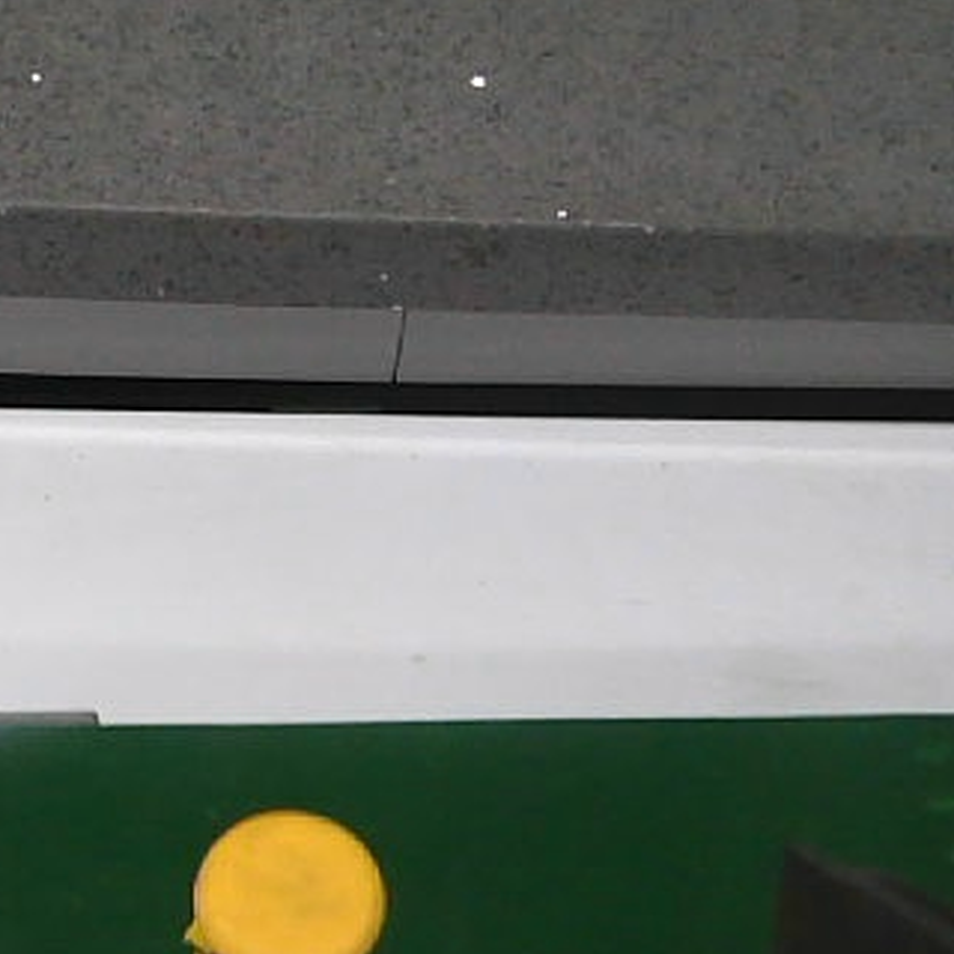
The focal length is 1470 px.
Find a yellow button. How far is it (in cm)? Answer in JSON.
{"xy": [290, 892], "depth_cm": 30.8}
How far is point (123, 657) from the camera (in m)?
0.50
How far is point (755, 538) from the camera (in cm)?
54.5
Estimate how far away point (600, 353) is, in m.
0.55
